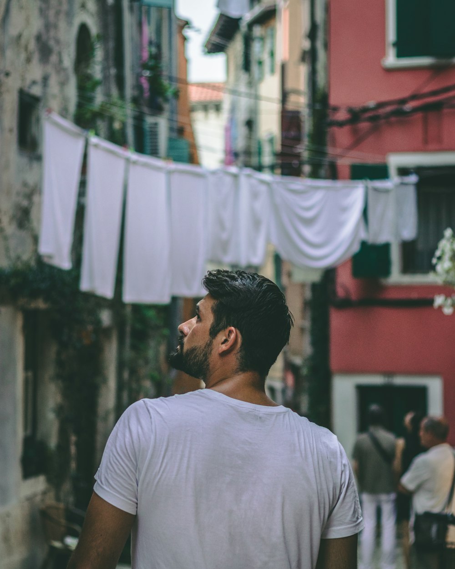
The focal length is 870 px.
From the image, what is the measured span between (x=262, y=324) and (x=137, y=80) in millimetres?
14452

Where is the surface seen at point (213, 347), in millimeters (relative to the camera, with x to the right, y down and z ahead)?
(-35, 158, 2191)

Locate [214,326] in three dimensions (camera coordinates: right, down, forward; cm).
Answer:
(-3, 10, 219)

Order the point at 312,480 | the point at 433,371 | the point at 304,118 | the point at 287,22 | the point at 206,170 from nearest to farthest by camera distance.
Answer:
1. the point at 312,480
2. the point at 206,170
3. the point at 433,371
4. the point at 304,118
5. the point at 287,22

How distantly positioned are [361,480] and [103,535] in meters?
7.22

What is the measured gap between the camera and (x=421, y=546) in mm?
6160

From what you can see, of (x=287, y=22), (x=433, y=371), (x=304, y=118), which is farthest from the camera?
(x=287, y=22)

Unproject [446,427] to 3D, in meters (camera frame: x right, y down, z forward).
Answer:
(1.82, 1.19, 7.29)

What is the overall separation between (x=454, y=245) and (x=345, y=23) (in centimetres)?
617

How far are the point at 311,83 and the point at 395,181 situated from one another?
12.8ft

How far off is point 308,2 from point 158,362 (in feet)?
23.8

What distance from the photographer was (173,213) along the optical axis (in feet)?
35.0

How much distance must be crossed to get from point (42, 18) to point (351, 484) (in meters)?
8.95

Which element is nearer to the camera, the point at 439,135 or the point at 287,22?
the point at 439,135

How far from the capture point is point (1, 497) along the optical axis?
8625mm

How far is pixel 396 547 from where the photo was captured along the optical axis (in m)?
10.9

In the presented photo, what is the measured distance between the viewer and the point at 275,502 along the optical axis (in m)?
2.05

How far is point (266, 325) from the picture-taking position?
7.15ft

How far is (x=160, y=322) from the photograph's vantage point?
15.6 metres

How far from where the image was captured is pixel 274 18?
2545cm

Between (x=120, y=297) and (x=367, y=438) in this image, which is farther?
(x=120, y=297)

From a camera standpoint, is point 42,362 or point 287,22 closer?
point 42,362

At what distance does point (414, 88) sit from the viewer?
13258mm
